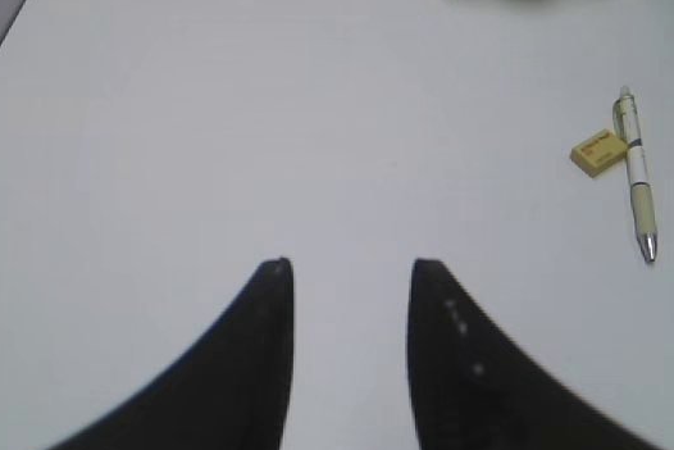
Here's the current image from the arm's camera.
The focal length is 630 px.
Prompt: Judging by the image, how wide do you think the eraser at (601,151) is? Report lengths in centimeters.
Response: 2.3 centimeters

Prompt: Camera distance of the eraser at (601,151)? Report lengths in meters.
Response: 0.426 meters

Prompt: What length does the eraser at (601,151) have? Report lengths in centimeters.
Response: 3.4 centimeters

